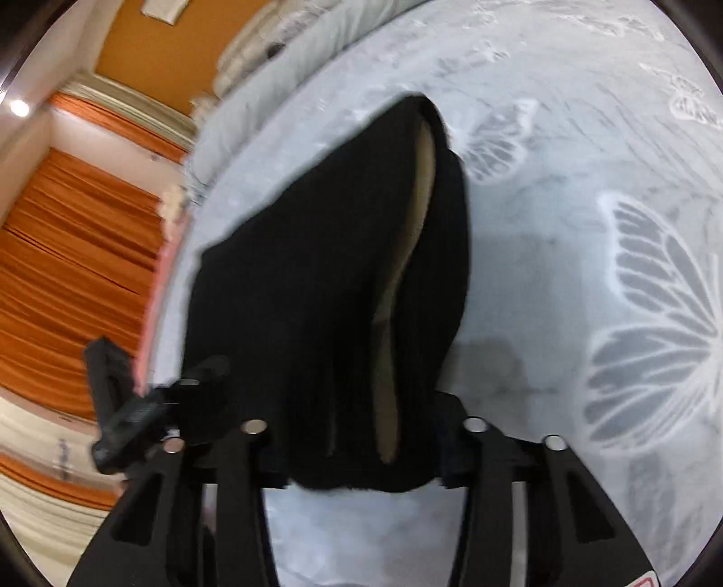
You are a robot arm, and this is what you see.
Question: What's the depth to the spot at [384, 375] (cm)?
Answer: 11.2

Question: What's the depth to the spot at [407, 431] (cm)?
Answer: 9.5

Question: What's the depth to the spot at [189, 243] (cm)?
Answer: 89.5

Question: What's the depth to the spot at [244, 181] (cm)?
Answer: 55.5

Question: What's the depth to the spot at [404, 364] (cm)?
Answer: 10.5

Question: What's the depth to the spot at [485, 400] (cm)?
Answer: 10.3

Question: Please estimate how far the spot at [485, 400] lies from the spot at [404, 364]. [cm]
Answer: 3.8

